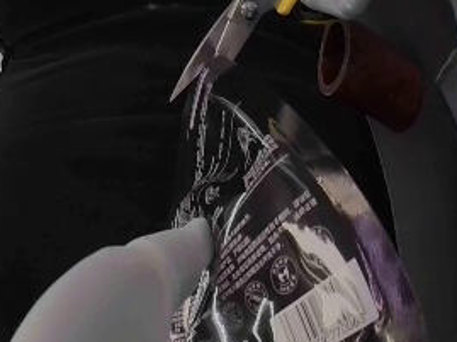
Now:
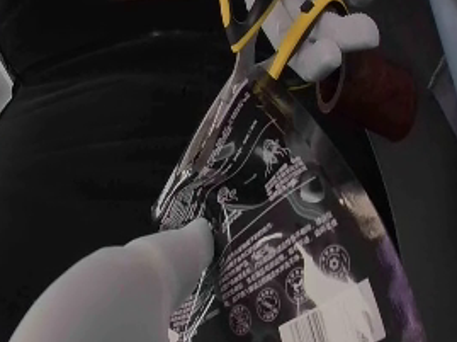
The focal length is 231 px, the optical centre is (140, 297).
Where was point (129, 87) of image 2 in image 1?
[124, 61]
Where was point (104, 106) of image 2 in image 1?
[97, 80]
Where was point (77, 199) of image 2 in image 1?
[68, 177]
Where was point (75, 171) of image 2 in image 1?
[66, 147]
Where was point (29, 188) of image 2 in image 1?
[19, 164]
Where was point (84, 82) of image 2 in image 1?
[76, 55]
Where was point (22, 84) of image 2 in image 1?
[12, 57]
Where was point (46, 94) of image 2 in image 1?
[37, 67]
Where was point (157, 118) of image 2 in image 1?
[151, 94]
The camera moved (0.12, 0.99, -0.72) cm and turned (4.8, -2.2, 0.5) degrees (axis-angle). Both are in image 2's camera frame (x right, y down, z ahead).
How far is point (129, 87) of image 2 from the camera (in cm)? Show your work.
In image 1: (124, 61)
Lens distortion: too large to triangulate
Estimated depth ≈ 81.2 cm
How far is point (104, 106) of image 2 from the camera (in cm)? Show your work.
In image 1: (97, 80)
Lens distortion: too large to triangulate
Estimated depth ≈ 82.3 cm
